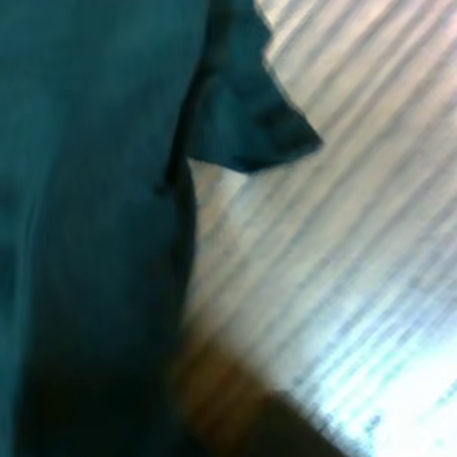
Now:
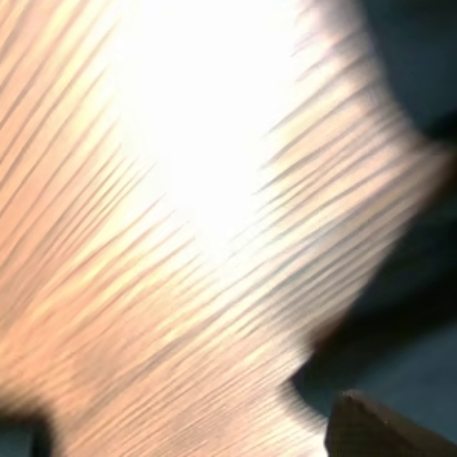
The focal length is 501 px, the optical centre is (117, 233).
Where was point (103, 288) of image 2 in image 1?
out of view
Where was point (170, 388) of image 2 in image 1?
out of view
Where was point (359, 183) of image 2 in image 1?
out of view
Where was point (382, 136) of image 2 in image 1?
out of view
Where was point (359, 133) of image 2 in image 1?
out of view
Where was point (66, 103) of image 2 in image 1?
out of view
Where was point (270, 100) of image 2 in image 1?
out of view
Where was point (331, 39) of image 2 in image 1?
out of view
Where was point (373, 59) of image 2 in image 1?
out of view
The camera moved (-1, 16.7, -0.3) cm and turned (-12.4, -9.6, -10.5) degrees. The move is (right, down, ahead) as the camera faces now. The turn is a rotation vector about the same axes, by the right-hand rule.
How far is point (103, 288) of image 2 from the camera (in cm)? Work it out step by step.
Match in image 1: out of view, so can't triangulate
Depth: about 28.9 cm
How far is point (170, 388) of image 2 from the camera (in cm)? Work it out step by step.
Match in image 1: out of view, so can't triangulate
Depth: about 29.2 cm
